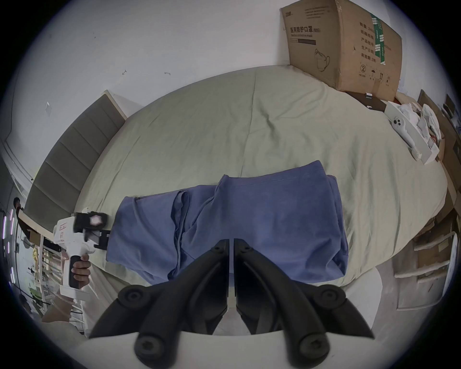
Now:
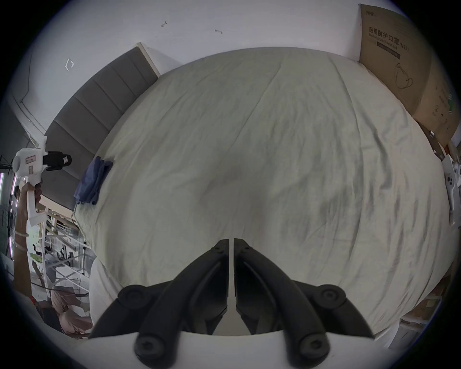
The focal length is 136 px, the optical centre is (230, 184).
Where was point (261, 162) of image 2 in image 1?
[178, 165]
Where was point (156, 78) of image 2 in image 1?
[123, 121]
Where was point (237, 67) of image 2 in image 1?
[178, 105]
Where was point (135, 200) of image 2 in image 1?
[113, 208]
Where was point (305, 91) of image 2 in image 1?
[217, 110]
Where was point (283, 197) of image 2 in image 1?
[187, 180]
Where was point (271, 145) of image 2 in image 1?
[184, 154]
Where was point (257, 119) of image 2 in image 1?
[180, 141]
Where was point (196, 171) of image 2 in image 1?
[145, 180]
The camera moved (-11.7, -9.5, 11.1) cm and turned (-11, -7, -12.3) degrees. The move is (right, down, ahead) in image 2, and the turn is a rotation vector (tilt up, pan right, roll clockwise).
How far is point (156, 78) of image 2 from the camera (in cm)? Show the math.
Same point in image 1: (123, 121)
Lens distortion: too large to triangulate
Depth by eye ~ 75.1 cm
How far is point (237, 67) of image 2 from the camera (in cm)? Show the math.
Same point in image 1: (178, 105)
Lens distortion: too large to triangulate
Depth by eye ~ 39.3 cm
